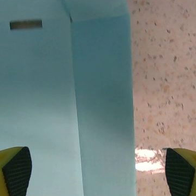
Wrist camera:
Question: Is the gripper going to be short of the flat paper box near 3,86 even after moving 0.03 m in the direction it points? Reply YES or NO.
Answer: YES.

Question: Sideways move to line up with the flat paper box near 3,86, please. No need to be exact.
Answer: Maybe 6 cm left.

